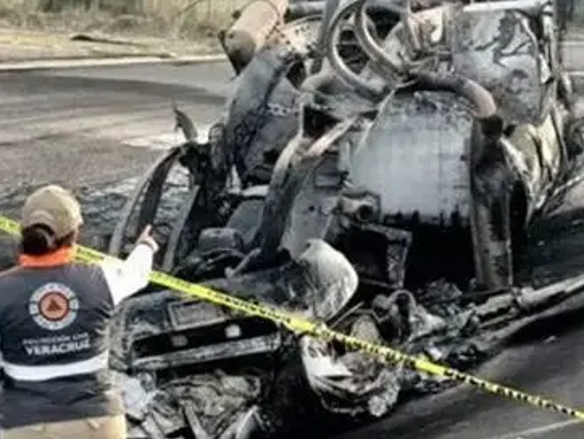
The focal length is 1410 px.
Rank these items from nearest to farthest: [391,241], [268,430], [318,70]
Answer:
[268,430], [391,241], [318,70]

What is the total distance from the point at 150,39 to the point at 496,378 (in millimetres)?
29030

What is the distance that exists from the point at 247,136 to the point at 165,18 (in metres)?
30.4

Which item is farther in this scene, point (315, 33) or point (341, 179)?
point (315, 33)

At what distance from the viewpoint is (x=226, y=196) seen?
909 centimetres

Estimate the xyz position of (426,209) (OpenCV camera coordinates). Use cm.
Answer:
(76, -6, 811)

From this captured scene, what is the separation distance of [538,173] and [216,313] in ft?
13.3

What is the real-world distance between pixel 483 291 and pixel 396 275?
1.91 feet

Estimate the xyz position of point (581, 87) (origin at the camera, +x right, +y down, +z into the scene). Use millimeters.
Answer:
(4740, -2139, 23885)

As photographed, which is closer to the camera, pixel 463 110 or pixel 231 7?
pixel 463 110

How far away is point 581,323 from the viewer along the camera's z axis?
7.90 m

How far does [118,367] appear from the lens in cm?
675

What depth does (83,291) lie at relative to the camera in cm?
434

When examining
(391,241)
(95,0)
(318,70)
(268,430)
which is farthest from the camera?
(95,0)

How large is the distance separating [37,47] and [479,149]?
65.9ft

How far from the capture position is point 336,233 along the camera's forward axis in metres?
7.87

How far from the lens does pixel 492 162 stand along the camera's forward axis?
8445 mm

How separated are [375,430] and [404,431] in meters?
0.20

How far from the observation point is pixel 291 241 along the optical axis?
311 inches

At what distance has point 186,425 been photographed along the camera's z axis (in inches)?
264

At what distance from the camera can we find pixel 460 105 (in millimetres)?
8154

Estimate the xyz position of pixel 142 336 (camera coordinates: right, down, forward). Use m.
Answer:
(-0.72, 0.56, 6.77)

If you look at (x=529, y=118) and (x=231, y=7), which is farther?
(x=231, y=7)
